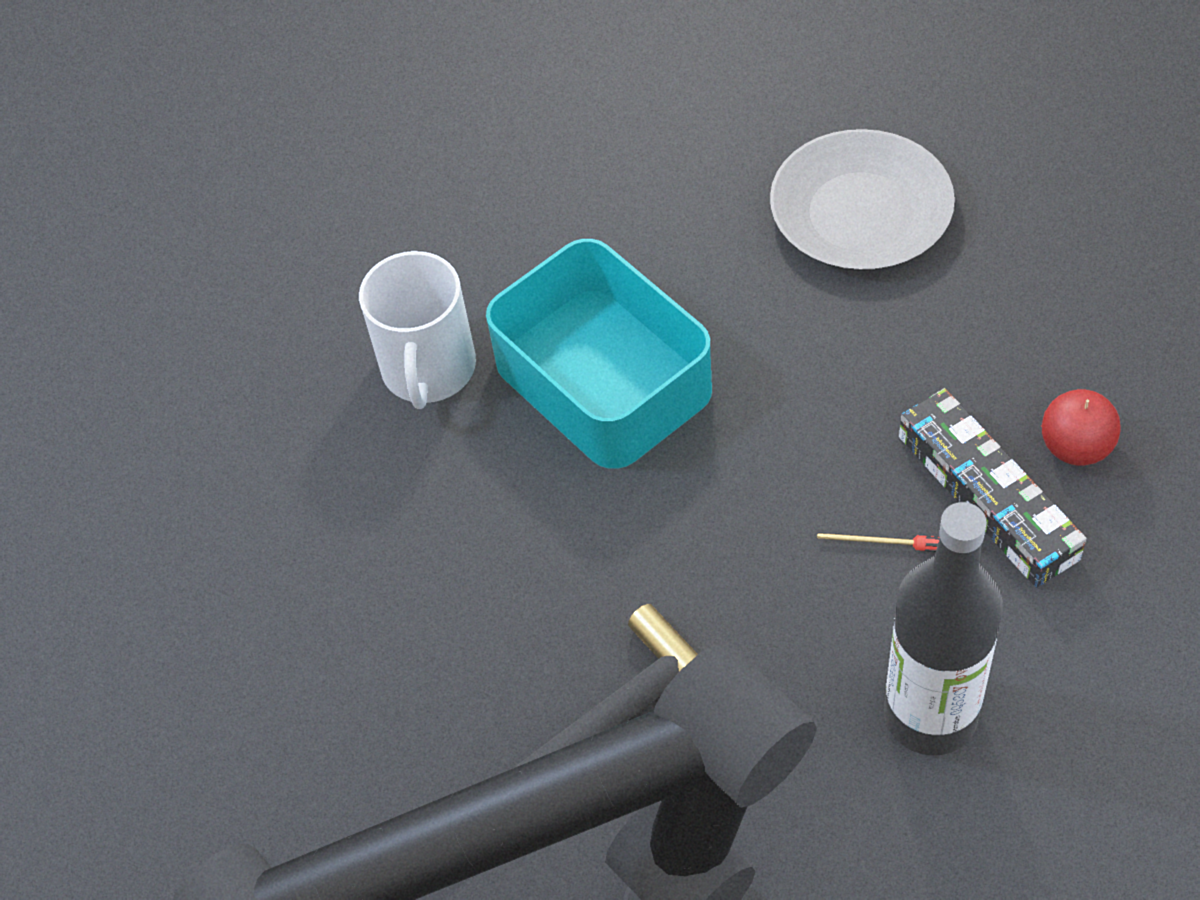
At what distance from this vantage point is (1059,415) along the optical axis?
5.218 ft

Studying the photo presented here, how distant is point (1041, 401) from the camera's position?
166.5 centimetres

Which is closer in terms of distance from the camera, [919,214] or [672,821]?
[672,821]

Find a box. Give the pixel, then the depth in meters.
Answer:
(992,487), 1.575 meters

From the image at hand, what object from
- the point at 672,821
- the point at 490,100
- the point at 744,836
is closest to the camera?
the point at 672,821

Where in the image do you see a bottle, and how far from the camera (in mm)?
(943, 640), 1329 mm

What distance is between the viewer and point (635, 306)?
1.73m

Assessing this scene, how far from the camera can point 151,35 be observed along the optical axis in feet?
6.59

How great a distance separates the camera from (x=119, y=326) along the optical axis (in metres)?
1.79

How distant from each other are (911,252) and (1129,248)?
0.21 m

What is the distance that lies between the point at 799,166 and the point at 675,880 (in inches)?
31.29

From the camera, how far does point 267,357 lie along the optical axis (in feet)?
5.76

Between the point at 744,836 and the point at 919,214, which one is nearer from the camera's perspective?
the point at 744,836

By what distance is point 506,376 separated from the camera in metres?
1.71

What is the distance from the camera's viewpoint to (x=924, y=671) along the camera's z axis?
1.37 metres

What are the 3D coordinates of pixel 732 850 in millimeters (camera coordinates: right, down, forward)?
(93, 282, 1307)

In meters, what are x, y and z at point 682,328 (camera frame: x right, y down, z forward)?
(0.074, -0.110, 1.675)

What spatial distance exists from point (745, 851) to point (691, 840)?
21.2 centimetres

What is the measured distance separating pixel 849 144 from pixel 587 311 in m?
0.32
